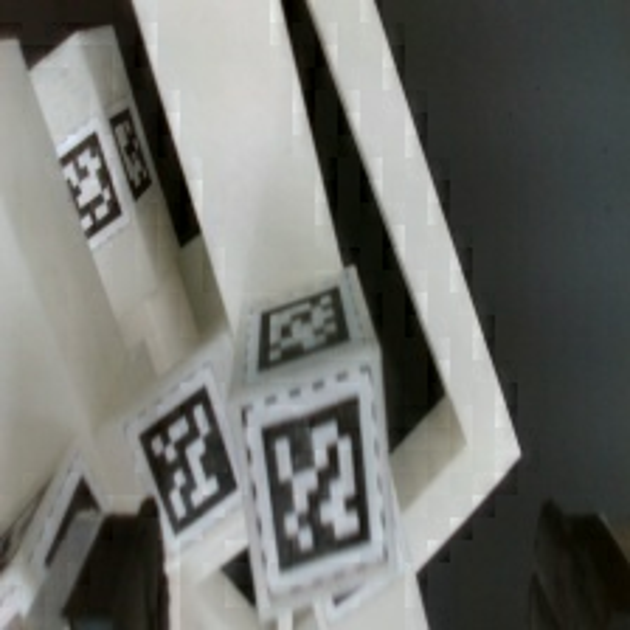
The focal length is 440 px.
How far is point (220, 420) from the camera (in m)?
0.127
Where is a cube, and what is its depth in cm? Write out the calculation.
Location: (310, 409)
Endpoints: (236, 452), (384, 433)
Size in the image = sqrt((384 - 236)^2 + (452 - 433)^2) = 149 px
Real size ≈ 3.1 cm
Distance = focal length * real size / size in the image = 440 * 3.1 / 149 = 9.2 cm
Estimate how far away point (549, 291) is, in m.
0.230
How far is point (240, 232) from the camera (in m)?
0.118
